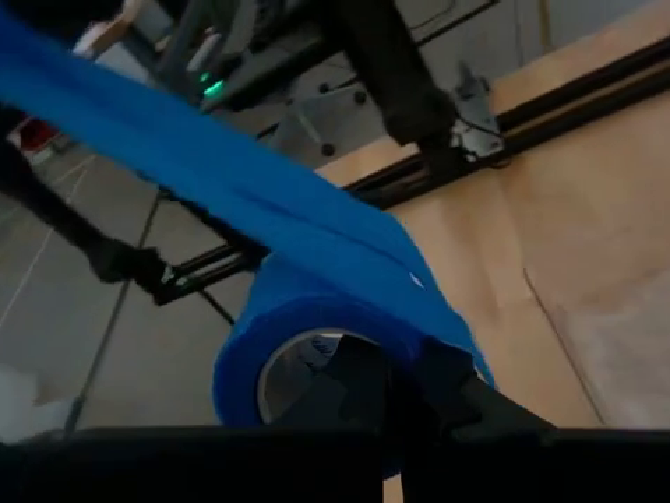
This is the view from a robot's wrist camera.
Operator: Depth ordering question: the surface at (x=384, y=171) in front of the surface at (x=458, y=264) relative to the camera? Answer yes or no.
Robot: No.
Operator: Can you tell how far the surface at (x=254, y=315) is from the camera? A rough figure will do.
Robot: Roughly 90 mm.
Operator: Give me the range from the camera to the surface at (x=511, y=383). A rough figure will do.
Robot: Its depth is about 461 mm.
